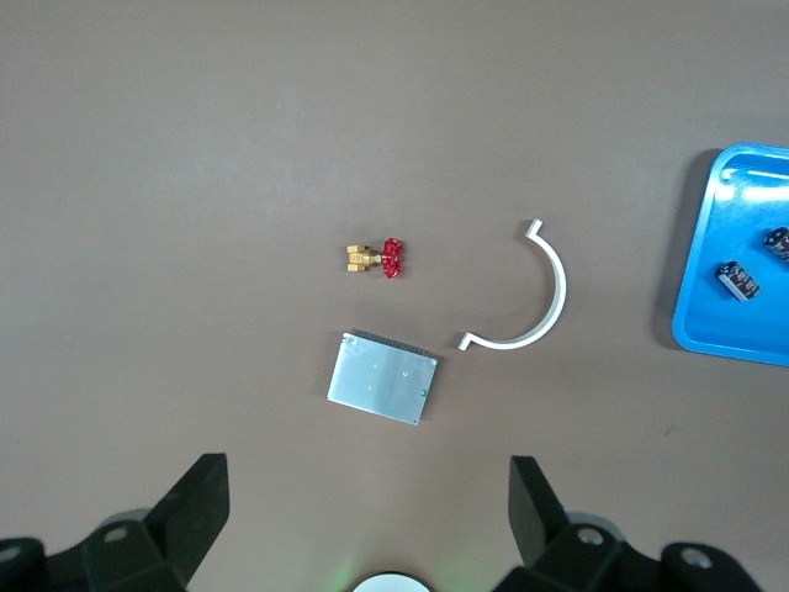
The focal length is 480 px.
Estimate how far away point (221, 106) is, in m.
0.636
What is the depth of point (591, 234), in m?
0.632
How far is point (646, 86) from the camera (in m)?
0.598
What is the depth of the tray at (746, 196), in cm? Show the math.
Physical size ~ 26.4 cm
Edge pixels: (731, 147), (731, 357)
Size in pixels = 357 - 147 = 210 px
Distance = focal length * physical size / size in pixels = 480 * 26.4 / 210 = 60.3 cm
